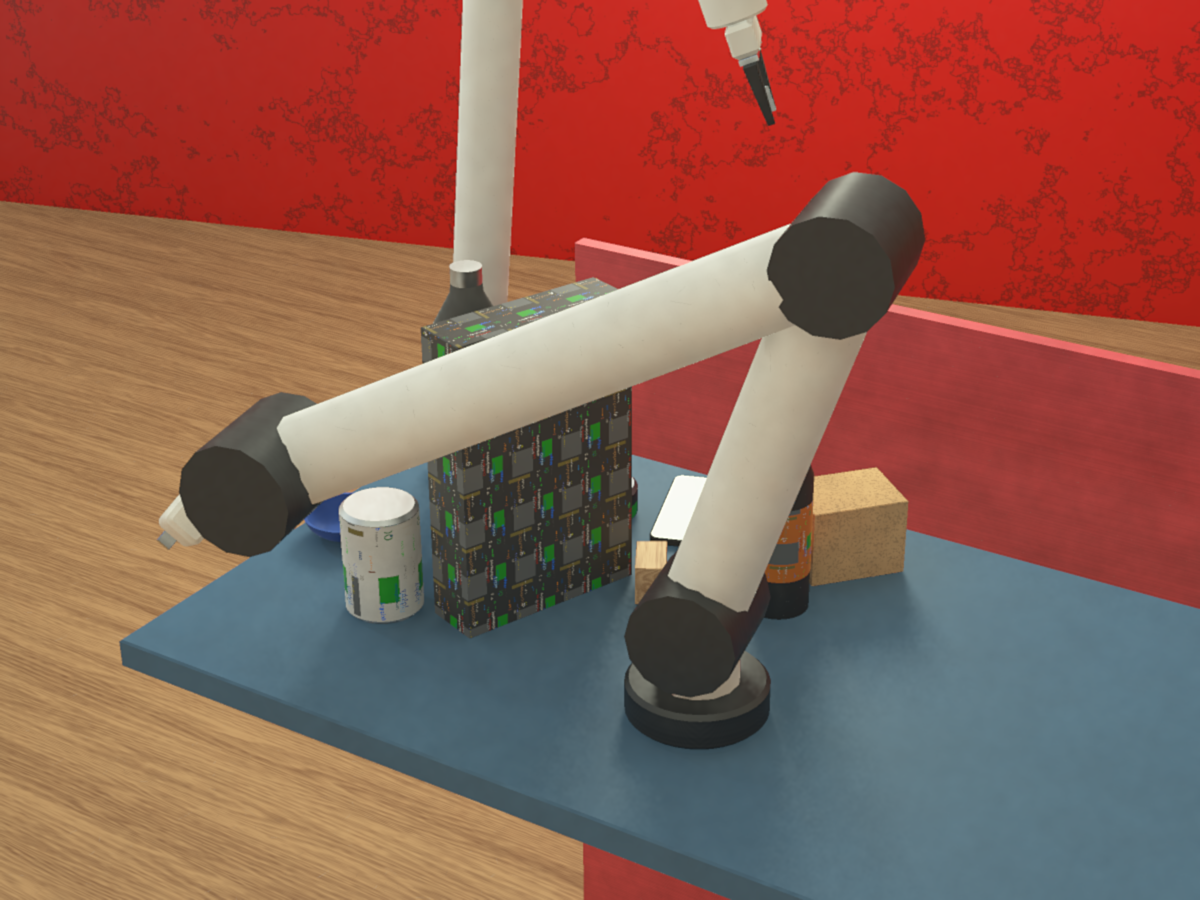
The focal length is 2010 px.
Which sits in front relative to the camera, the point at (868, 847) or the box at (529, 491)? The point at (868, 847)
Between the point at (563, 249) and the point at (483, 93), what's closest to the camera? The point at (483, 93)
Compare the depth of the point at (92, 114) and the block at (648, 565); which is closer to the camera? The block at (648, 565)
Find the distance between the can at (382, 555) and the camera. About 6.1 feet
